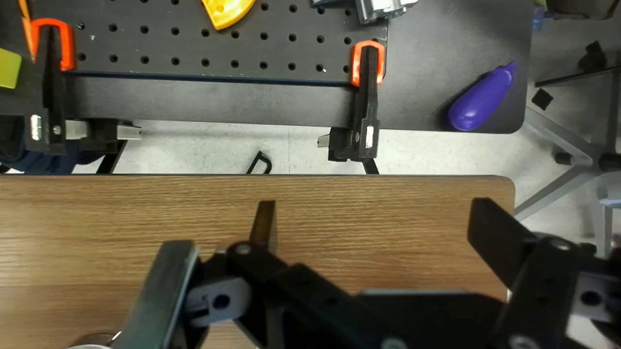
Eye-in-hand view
What's the range from the camera to the surface at x=294, y=108?
a) 0.37m
b) 0.23m
Answer: a
Find the depth of the surface at x=282, y=164.
a) 1.10m
b) 0.54m
Answer: a
Say the depth of the surface at x=533, y=205.
a) 1.19m
b) 0.59m
Answer: a
